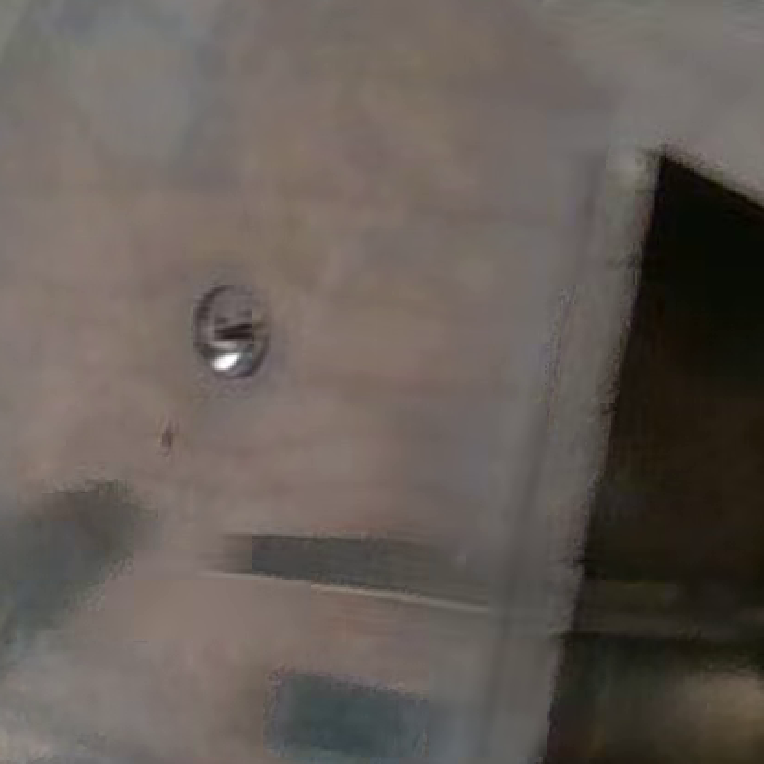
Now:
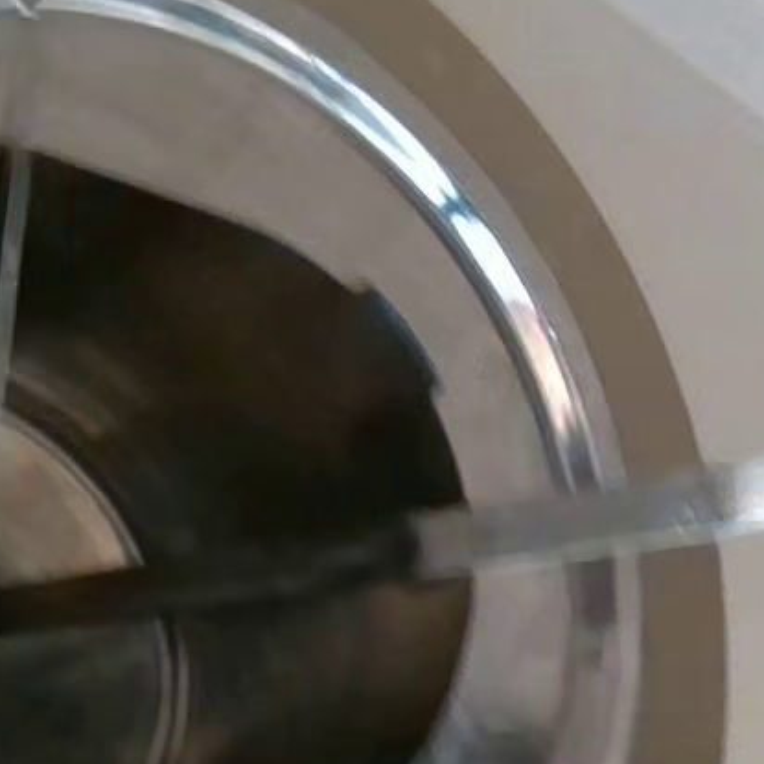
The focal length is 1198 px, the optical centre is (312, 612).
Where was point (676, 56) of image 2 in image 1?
out of view
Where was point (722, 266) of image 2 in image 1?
out of view
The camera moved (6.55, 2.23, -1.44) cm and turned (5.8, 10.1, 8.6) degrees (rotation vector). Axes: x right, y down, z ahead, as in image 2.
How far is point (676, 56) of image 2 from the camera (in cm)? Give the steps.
Same point in image 1: out of view, so can't triangulate
Estimated depth ≈ 37.6 cm
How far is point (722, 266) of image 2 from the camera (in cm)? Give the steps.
Same point in image 1: out of view, so can't triangulate
Estimated depth ≈ 37.0 cm
